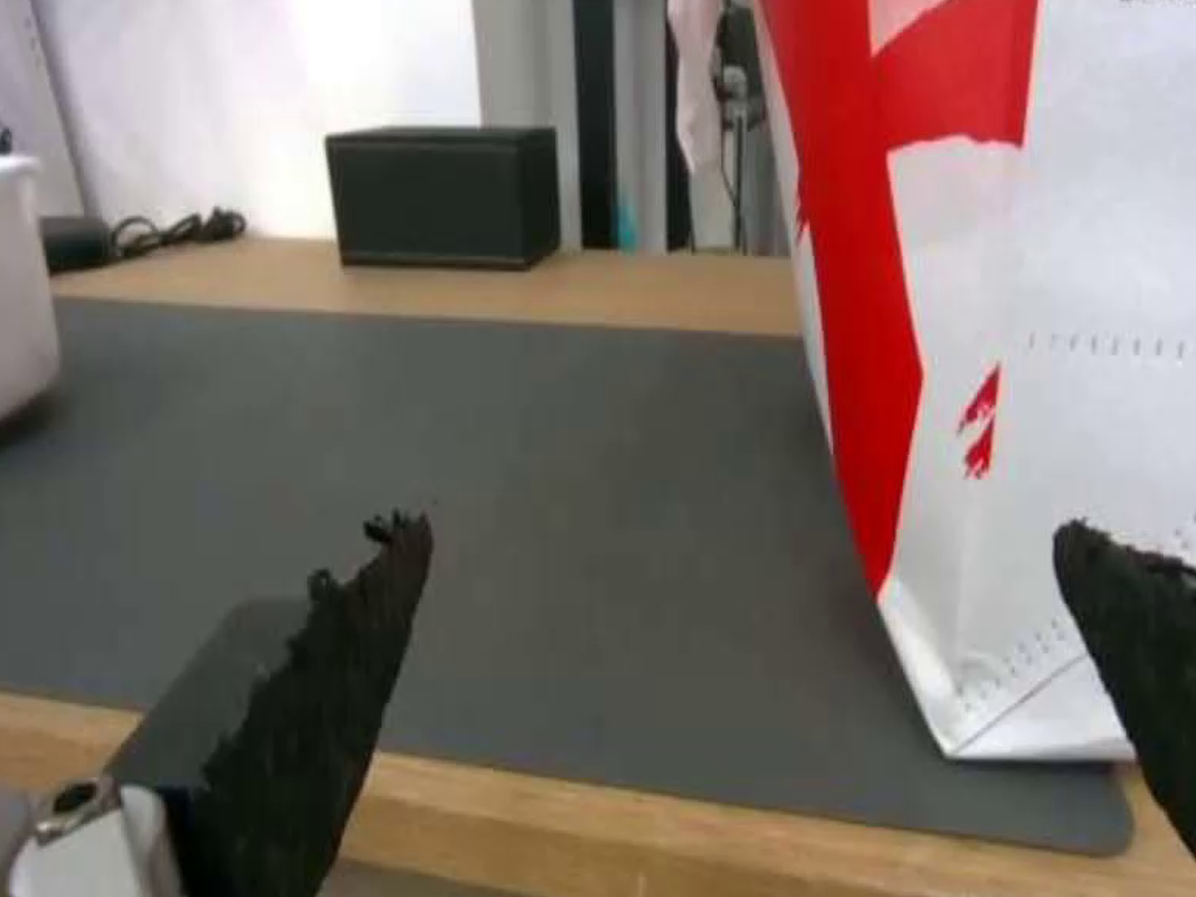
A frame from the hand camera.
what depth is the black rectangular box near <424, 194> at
About 740 mm.
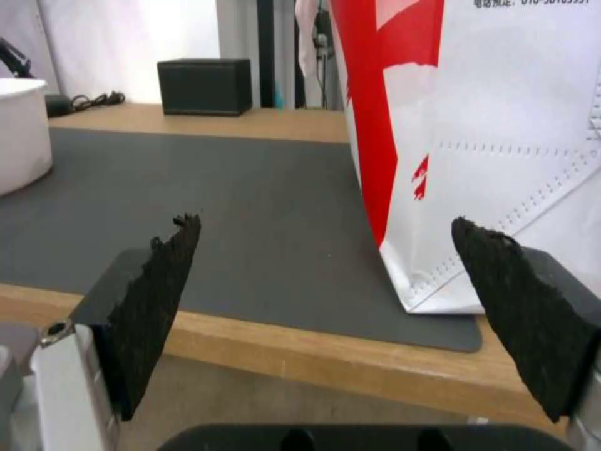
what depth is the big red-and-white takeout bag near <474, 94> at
About 188 mm.
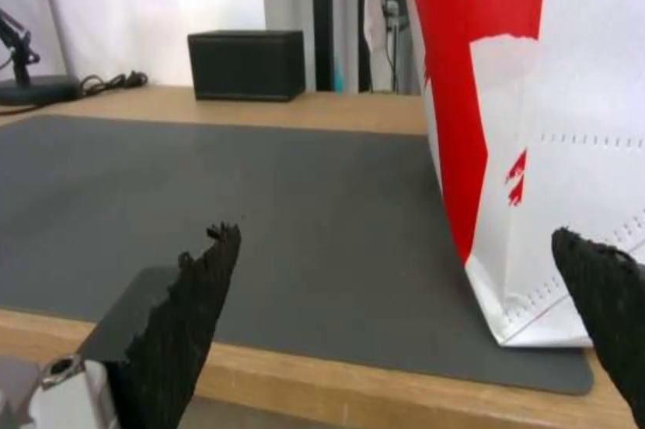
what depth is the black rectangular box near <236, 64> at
About 740 mm.
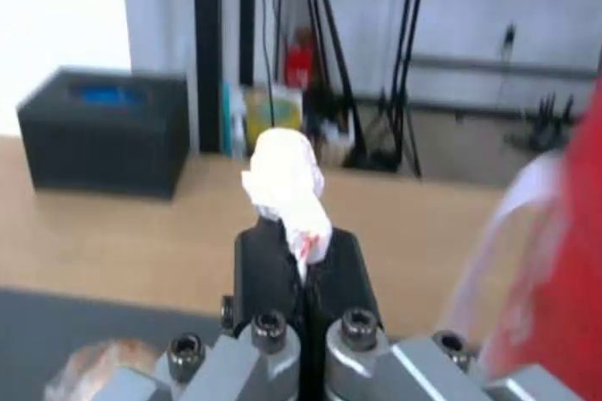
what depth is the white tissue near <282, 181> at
About 123 mm.
